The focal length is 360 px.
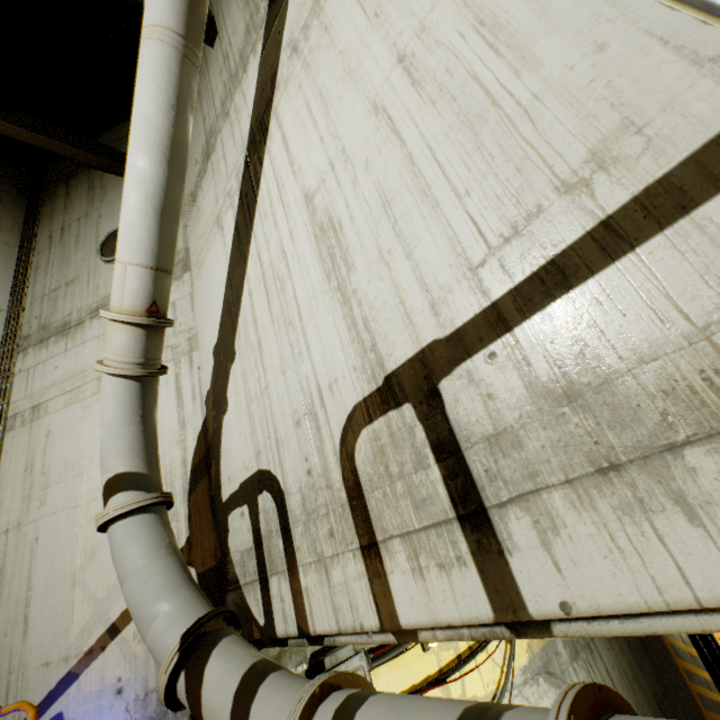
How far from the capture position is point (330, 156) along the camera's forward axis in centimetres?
308

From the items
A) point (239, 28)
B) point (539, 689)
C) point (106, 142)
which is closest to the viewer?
point (239, 28)

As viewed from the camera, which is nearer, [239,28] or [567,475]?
[567,475]

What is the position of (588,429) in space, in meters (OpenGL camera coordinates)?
(0.92, -0.28, -1.45)

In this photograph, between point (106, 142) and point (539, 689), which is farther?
point (106, 142)

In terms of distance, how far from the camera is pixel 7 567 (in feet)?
16.1

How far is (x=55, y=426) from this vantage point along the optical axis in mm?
5621

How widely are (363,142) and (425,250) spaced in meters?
1.20

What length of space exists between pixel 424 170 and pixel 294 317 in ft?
5.49

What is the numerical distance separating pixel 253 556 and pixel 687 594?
3.35m

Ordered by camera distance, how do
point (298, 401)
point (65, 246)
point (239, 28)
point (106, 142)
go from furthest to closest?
point (106, 142) > point (65, 246) > point (239, 28) > point (298, 401)

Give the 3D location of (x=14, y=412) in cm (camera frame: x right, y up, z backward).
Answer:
(-578, -87, -602)

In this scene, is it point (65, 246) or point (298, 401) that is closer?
point (298, 401)

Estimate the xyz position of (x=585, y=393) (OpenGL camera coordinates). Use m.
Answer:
(0.92, -0.14, -1.47)

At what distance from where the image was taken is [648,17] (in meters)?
1.41

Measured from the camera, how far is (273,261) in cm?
373

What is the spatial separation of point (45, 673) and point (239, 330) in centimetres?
460

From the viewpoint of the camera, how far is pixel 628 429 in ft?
4.43

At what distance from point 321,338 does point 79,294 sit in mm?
6255

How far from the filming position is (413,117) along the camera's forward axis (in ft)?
7.73

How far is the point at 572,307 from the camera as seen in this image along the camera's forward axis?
153 centimetres

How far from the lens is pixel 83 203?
7840mm

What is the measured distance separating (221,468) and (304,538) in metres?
1.90
